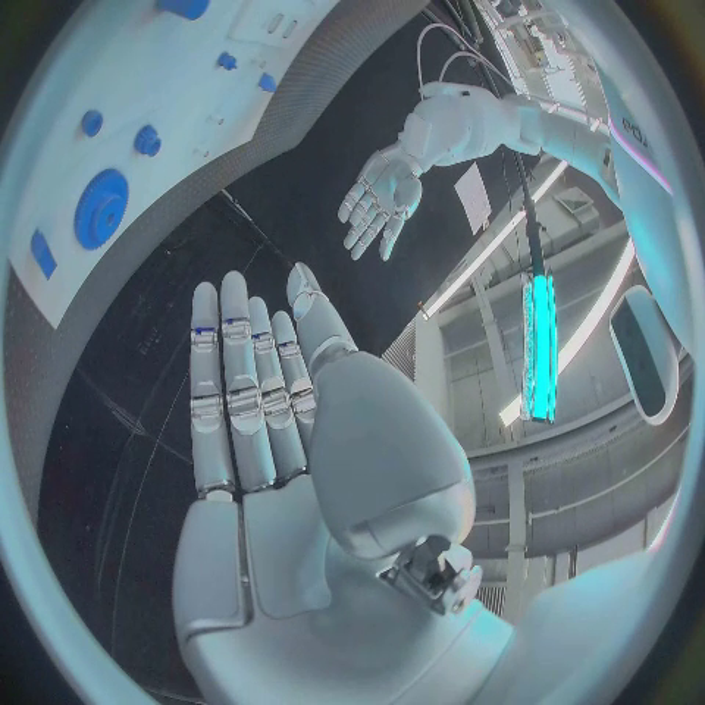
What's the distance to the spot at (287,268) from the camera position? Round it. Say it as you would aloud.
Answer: one hundred two centimetres
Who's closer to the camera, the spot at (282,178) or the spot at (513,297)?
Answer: the spot at (282,178)
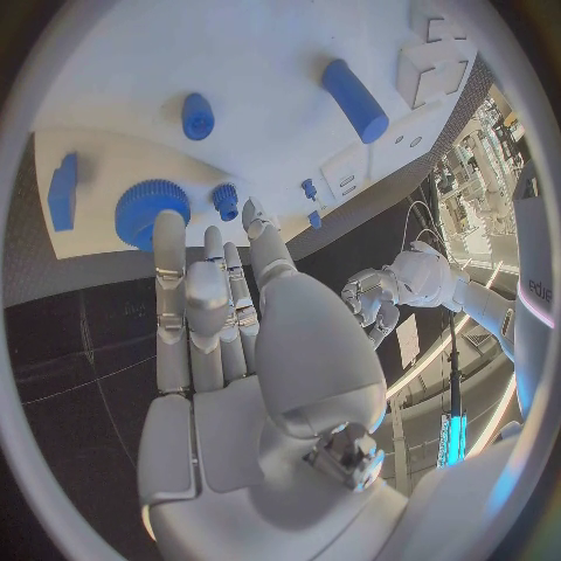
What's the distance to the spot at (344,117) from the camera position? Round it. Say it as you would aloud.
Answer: ten centimetres
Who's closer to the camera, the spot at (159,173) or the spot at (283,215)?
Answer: the spot at (159,173)
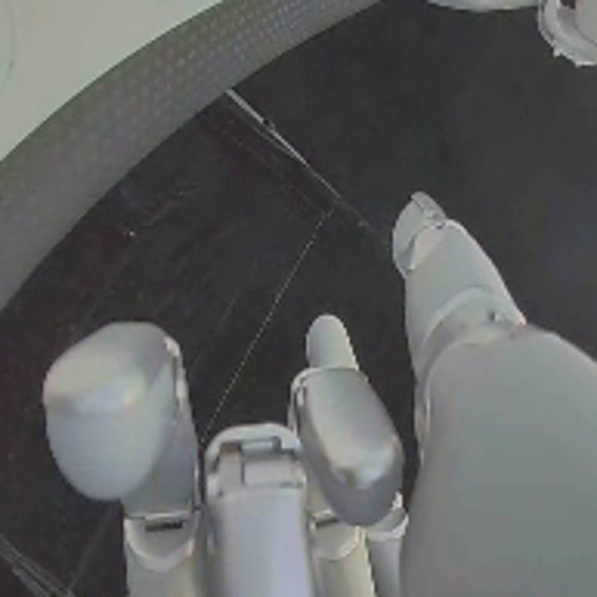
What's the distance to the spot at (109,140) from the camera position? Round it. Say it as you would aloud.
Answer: twenty-nine centimetres
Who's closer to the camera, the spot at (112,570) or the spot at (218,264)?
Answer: the spot at (112,570)
